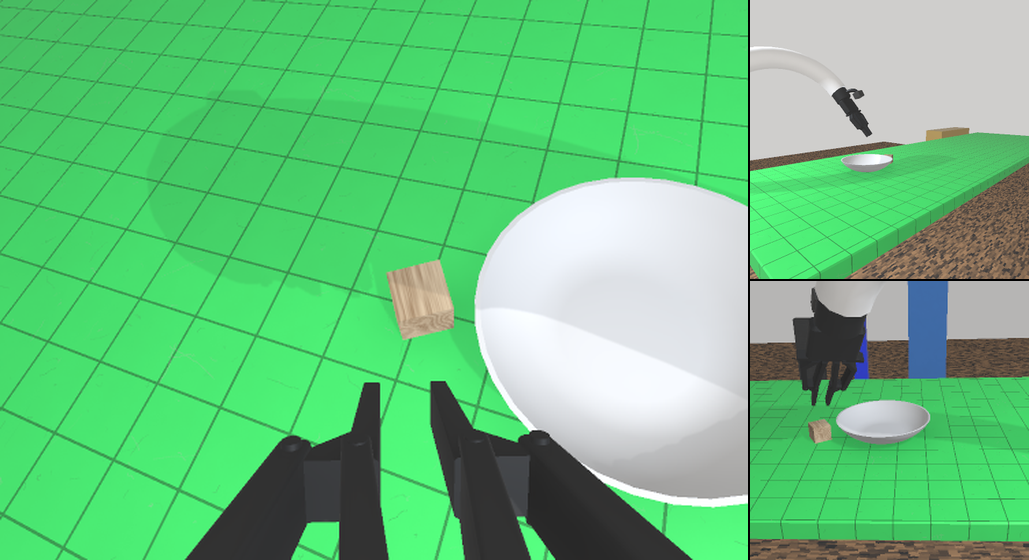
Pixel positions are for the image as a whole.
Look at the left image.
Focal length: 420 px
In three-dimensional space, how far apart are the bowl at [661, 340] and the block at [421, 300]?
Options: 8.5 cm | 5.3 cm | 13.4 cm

13.4 cm

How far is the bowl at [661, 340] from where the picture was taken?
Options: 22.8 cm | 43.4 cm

22.8 cm

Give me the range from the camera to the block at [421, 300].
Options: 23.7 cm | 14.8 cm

23.7 cm

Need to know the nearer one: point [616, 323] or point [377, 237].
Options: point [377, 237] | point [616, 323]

point [616, 323]

